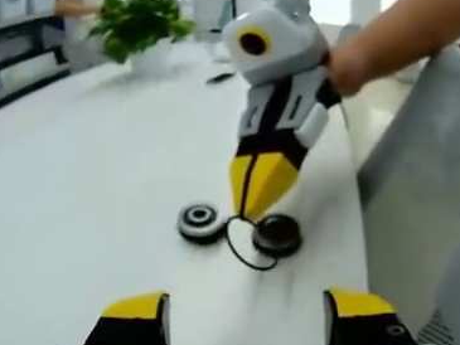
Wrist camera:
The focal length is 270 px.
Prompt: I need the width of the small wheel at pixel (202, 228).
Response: 4 cm

